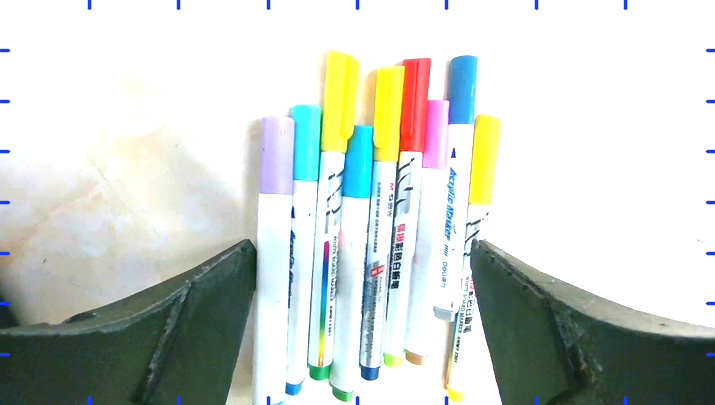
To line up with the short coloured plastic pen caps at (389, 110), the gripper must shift right.
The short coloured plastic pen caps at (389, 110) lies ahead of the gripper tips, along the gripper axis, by 4.5 centimeters.
